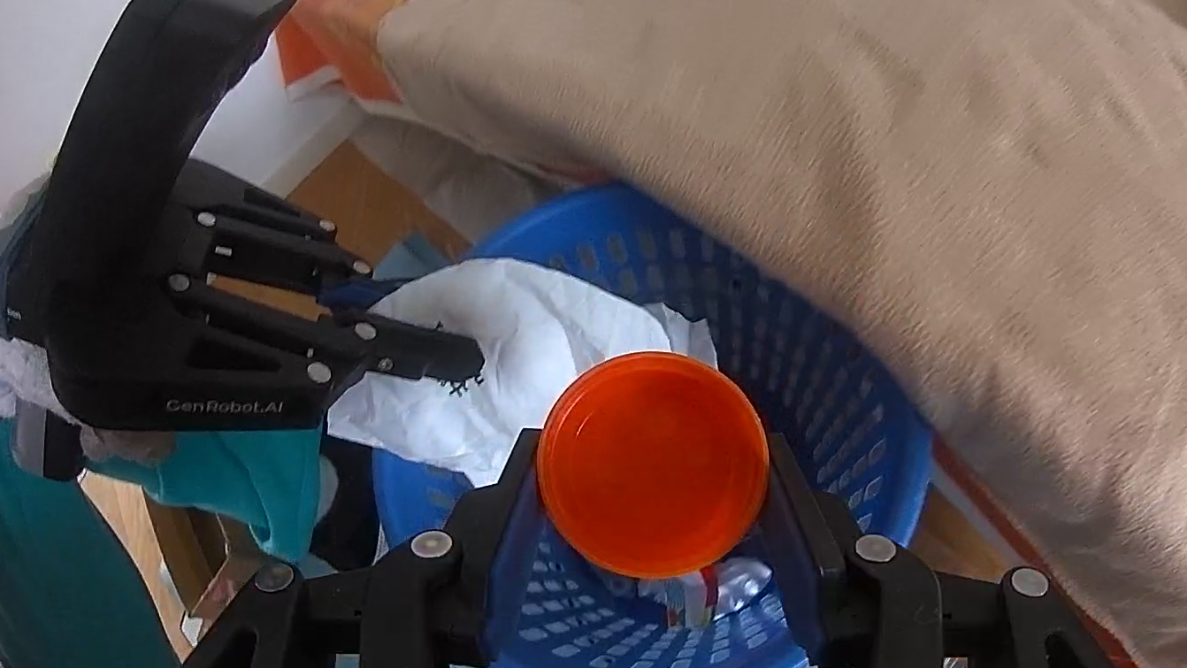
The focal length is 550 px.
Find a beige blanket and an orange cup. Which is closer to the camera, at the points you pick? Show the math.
Beige blanket: at (957, 106), depth ≈ 19.2 cm
Orange cup: at (652, 453), depth ≈ 11.1 cm
Depths: 11.1 < 19.2
Closer to the camera: orange cup
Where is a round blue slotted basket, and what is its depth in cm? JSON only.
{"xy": [593, 649], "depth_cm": 22.6}
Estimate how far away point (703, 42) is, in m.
0.236
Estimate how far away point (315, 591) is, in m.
0.066
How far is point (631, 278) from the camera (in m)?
0.345
